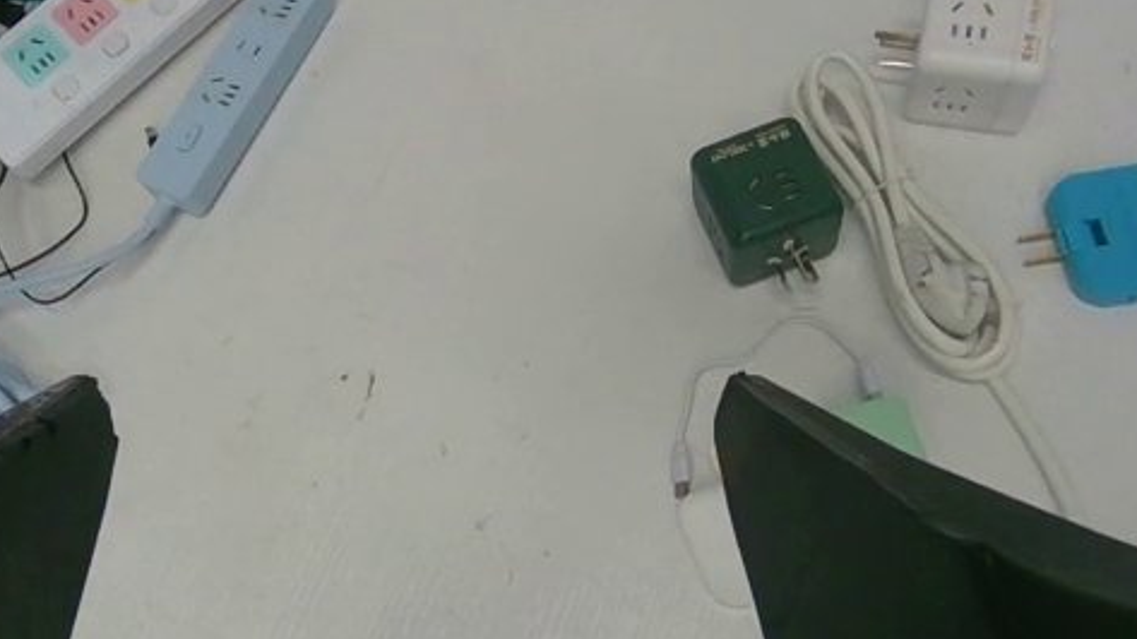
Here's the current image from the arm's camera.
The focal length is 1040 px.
Prompt: Seen from the wrist camera, is moving the pale blue power strip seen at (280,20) toward the blue square adapter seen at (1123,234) a move to the right or to the left?
Response: right

Prompt: Toward the dark green socket cube seen at (768,205): must the pale blue power strip shift left or right in the frame?
Response: right

Prompt: To put the blue square adapter at the pale blue power strip, which way in the frame must it move? Answer with up or down.
Response: up

Prompt: Down or up in the picture: which way must the pale blue power strip go to end up at the dark green socket cube seen at (768,205)?
Response: down

Prompt: Would you say the dark green socket cube seen at (768,205) is narrower than 2 inches? (yes/no)
Response: no

